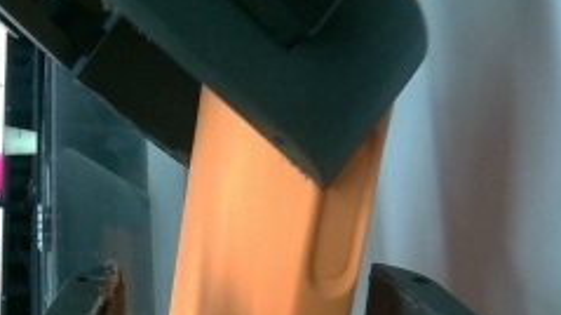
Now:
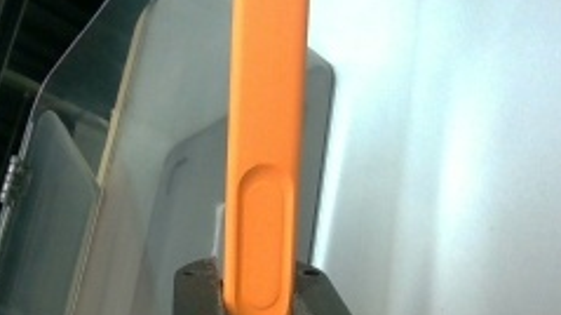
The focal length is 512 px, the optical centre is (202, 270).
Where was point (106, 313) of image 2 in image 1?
out of view
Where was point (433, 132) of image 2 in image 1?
hidden
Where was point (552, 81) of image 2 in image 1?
out of view
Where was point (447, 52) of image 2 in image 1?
out of view
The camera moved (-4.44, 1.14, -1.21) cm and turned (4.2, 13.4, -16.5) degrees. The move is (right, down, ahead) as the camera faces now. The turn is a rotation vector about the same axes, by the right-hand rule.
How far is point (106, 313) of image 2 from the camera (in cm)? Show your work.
Match in image 1: out of view, so can't triangulate
Depth by eye ≈ 37.7 cm
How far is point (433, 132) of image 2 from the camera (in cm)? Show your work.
Match in image 1: hidden, so can't triangulate
Depth by eye ≈ 19.0 cm
